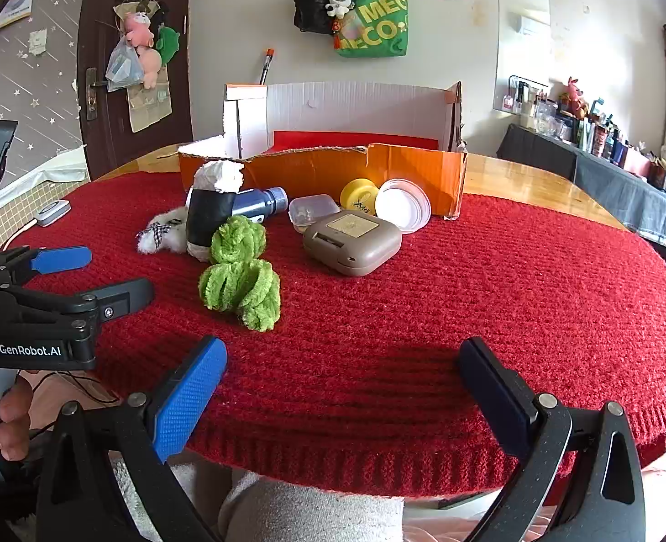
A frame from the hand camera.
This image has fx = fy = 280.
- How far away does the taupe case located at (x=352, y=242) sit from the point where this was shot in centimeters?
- 14.6 cm
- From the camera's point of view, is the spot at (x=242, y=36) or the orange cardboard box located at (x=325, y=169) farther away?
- the spot at (x=242, y=36)
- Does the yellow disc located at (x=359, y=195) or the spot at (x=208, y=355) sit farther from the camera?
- the yellow disc located at (x=359, y=195)
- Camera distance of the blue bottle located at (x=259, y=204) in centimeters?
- 19.1 cm
